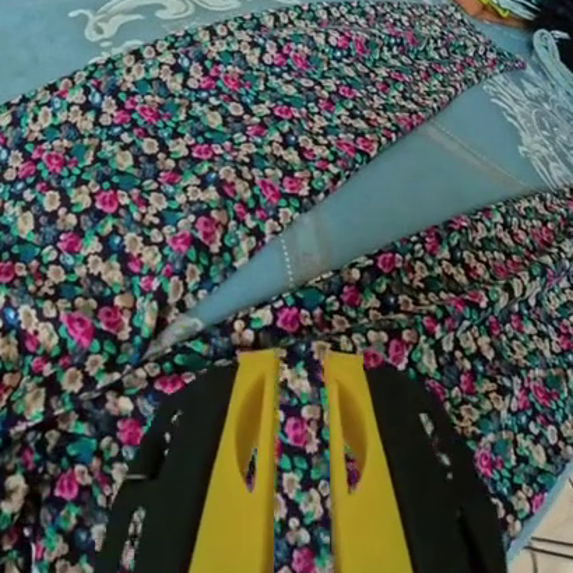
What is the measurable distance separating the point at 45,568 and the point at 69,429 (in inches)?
3.26

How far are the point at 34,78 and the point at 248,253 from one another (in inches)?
11.69

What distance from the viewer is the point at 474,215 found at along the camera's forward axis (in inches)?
14.39

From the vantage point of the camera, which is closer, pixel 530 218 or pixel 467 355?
pixel 467 355

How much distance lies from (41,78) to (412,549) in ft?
1.521

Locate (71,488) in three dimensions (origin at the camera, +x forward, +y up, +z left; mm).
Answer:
(187, -110, 126)

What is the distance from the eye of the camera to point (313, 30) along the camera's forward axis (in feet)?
1.436

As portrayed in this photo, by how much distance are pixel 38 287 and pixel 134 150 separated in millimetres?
136

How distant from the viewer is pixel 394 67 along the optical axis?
463 millimetres

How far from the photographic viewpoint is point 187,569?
0.188ft

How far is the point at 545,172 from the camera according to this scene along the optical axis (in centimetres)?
46.7

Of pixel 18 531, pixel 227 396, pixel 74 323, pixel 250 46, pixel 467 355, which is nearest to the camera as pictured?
pixel 227 396

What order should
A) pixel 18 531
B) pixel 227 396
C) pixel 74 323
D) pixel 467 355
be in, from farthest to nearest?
pixel 467 355
pixel 74 323
pixel 18 531
pixel 227 396

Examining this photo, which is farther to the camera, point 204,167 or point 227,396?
point 204,167

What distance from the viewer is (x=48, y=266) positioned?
9.83 inches

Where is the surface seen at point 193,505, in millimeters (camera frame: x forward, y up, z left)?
(69, -43, 19)

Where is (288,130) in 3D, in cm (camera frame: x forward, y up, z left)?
(35.5, 14.4, -0.1)

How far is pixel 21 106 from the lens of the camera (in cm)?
28.3

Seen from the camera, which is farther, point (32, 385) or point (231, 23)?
point (231, 23)

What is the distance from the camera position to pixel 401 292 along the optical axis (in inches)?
12.29

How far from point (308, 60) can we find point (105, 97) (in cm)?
22.3

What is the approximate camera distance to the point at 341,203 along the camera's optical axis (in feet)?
1.117

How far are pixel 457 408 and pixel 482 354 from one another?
5.8cm
